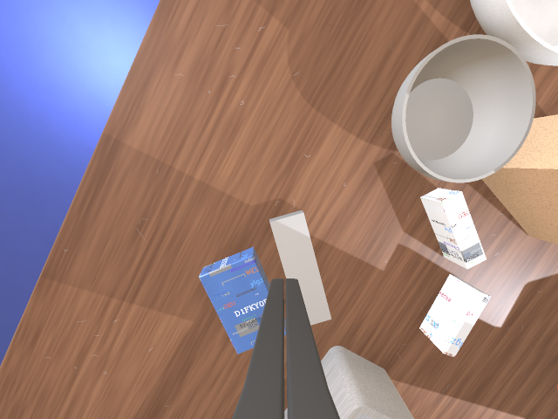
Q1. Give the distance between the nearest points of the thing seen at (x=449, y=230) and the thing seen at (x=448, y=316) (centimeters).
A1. 1.6 cm

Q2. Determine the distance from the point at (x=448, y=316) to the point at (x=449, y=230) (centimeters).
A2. 7.0 cm

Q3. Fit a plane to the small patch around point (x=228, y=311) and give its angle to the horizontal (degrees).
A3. 0°

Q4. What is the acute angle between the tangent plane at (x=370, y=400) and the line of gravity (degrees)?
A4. 0°

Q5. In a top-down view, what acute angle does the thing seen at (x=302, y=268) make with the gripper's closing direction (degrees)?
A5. 75°

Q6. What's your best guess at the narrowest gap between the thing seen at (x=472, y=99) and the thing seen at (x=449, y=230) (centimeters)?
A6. 0.9 cm

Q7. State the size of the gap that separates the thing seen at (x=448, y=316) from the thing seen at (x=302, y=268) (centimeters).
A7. 8.0 cm

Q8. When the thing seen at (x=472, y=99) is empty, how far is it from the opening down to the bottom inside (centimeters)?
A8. 2.9 cm

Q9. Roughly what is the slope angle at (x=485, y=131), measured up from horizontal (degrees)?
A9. 53°

